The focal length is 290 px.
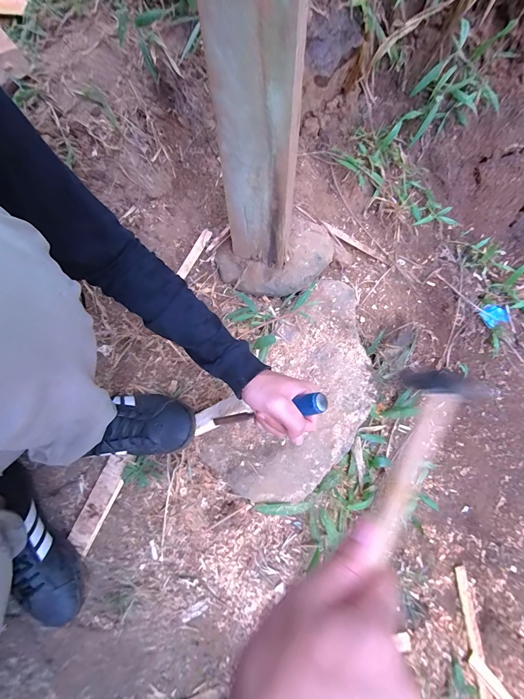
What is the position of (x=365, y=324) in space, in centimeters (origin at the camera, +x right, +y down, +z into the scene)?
(23.7, -5.7, 67.0)

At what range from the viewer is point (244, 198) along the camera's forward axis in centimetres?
43.4

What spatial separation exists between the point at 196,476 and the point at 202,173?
60.0 centimetres

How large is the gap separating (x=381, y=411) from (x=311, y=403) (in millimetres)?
457

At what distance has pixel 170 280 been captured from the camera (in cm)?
39.0

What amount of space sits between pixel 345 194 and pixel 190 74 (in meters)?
0.40

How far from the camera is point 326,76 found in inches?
22.94

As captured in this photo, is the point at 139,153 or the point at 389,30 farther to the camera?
the point at 389,30

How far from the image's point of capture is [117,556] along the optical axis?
1.705 feet

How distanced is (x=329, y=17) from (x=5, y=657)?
1272 mm

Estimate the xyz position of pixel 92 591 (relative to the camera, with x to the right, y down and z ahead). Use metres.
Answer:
(-0.295, 0.421, 0.507)

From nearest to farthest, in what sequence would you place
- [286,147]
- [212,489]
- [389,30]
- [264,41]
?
[264,41], [286,147], [212,489], [389,30]

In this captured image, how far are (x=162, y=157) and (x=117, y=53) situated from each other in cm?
19.4

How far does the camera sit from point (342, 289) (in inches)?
22.99

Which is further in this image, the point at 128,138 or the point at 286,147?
the point at 128,138

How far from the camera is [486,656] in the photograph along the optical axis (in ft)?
2.02

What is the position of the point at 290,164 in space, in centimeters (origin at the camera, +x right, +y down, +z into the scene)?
(3.7, -23.9, 37.7)

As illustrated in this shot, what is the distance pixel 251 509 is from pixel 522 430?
2.412 feet

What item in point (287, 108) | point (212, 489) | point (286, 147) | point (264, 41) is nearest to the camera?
point (264, 41)

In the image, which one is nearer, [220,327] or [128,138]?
[220,327]

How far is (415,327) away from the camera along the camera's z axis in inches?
27.94

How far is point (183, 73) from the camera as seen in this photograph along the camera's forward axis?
1.812 feet

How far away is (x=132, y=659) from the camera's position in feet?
1.67
